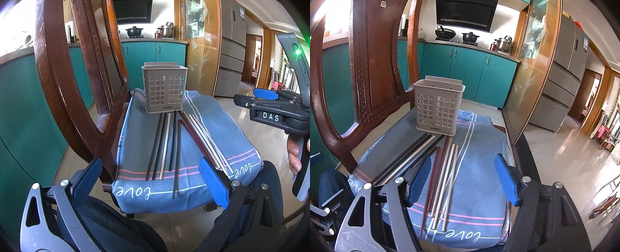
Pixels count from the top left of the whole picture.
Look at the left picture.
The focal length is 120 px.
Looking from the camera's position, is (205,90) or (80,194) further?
(205,90)

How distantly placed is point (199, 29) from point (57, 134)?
172.3 centimetres

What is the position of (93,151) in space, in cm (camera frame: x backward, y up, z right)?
(-14.0, -3.5, -7.4)

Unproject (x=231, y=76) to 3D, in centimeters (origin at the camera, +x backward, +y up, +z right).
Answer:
(-147.2, 77.1, 131.2)

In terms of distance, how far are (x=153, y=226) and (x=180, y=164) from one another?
427 mm

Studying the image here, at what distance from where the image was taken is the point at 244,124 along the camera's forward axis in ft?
3.839

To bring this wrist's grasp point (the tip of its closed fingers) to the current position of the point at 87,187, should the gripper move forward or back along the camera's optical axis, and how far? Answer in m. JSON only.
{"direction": "back", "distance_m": 0.056}

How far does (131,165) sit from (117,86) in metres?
0.204

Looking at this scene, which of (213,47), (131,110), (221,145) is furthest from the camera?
(213,47)

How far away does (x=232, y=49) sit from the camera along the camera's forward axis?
119.9 cm

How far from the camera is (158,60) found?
144.2cm

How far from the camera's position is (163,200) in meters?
0.183

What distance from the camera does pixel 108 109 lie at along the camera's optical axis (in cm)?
22.0

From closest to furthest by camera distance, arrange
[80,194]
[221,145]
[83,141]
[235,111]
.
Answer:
[80,194], [83,141], [221,145], [235,111]

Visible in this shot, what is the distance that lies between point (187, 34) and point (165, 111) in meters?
1.581

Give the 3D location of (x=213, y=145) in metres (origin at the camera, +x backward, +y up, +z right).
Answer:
(-0.274, -0.054, 0.163)

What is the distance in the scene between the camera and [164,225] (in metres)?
0.408

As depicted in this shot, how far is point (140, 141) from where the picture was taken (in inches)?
11.46

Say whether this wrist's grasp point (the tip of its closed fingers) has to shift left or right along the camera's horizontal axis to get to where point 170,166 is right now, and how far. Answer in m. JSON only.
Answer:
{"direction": "right", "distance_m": 0.042}

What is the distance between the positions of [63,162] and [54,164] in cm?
9.1

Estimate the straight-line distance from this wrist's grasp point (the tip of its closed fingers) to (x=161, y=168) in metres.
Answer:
0.115

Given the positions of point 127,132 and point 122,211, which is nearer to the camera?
point 122,211

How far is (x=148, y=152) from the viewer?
269mm

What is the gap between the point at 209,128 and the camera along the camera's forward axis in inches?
13.07

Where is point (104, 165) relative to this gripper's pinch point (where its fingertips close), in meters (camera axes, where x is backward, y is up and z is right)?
(-0.034, -0.026, -0.069)

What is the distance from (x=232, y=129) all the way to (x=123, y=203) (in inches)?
14.30
